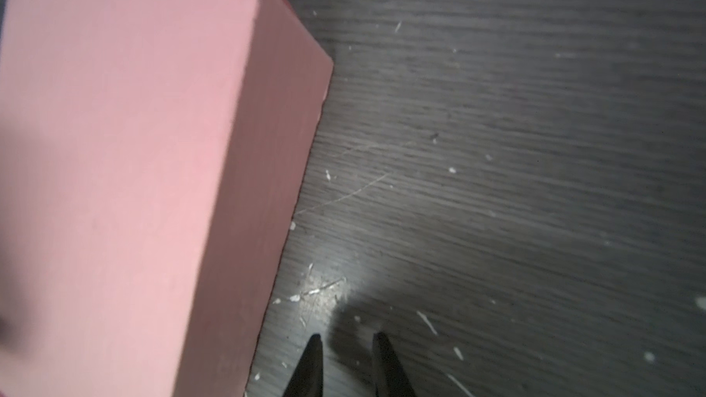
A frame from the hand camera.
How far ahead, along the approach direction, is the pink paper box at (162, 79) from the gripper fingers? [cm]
About 1.6 cm along the axis.
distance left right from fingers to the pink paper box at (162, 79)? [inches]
Looks like 2.0 in to the left.
